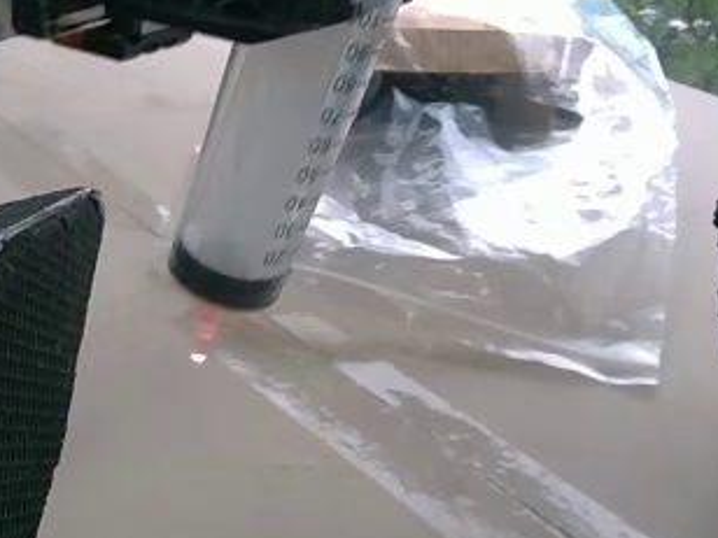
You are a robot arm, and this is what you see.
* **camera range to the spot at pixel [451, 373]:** 439mm
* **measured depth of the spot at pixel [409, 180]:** 488mm
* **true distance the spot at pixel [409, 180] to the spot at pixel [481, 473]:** 160mm
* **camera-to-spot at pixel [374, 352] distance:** 452mm
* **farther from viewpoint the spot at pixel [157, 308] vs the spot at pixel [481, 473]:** the spot at pixel [157, 308]
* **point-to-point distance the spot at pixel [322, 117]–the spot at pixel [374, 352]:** 220mm
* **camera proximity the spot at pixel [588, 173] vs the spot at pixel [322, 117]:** the spot at pixel [322, 117]
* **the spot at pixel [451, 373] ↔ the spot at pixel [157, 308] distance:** 157mm
